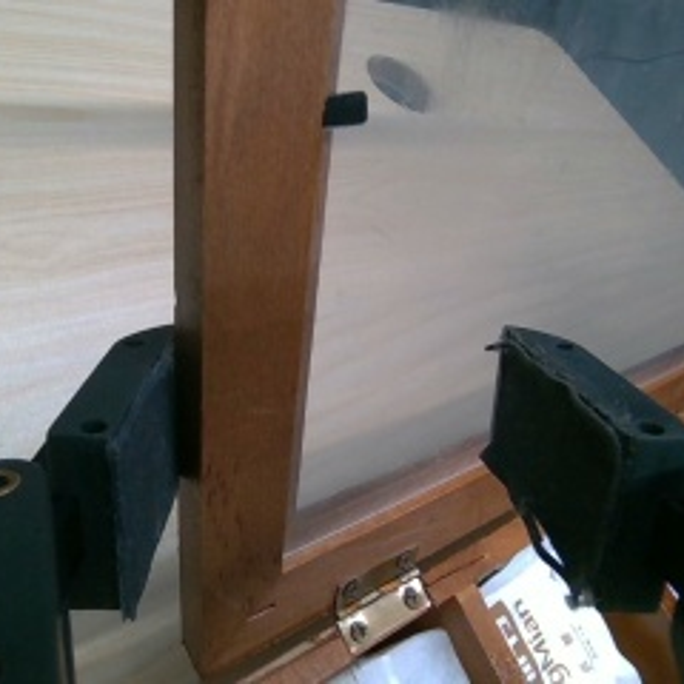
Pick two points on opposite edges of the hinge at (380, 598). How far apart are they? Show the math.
Physical size ≈ 1.3 cm
Endpoints: (368, 574), (395, 627)
Apparent size = √((395 − 368)² + (627 − 574)²) = 59 px
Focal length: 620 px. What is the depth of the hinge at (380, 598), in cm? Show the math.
Distance from the camera = focal length × physical size / apparent size = 620 × 1.3 / 59 = 13.7 cm
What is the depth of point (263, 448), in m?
0.090
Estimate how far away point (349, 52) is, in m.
0.079
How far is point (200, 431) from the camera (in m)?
0.084
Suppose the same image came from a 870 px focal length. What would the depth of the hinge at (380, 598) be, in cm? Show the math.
Distance from the camera = focal length × physical size / apparent size = 870 × 1.3 / 59 = 19.2 cm
